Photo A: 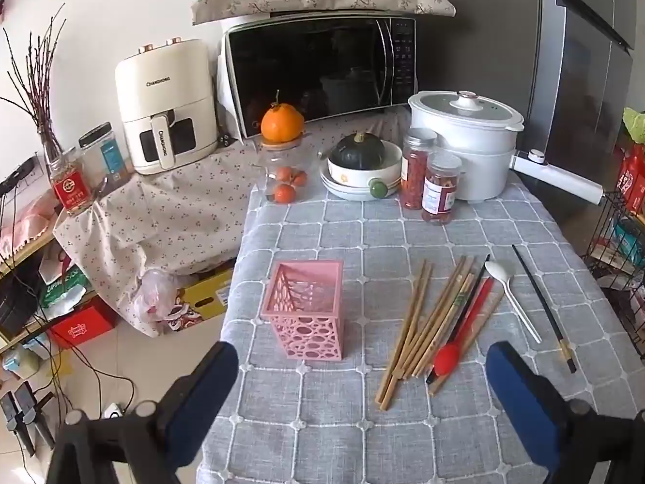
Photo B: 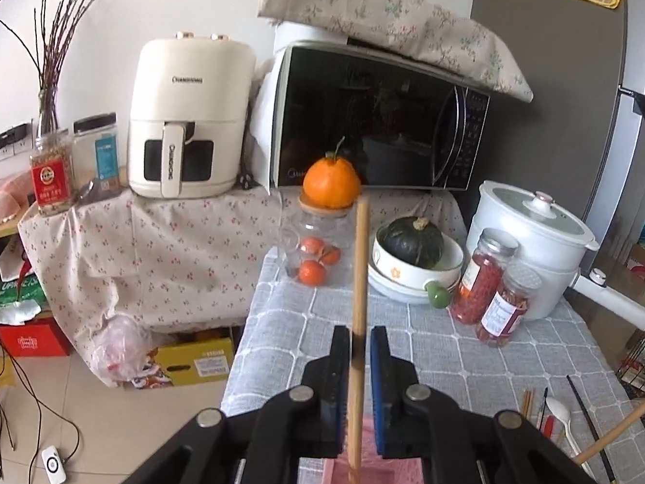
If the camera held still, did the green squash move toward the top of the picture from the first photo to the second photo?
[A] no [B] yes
[A]
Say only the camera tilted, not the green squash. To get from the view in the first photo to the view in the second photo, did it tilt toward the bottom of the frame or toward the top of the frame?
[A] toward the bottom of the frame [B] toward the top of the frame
[B]
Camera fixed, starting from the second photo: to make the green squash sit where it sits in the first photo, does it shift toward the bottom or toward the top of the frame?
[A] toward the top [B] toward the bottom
[A]
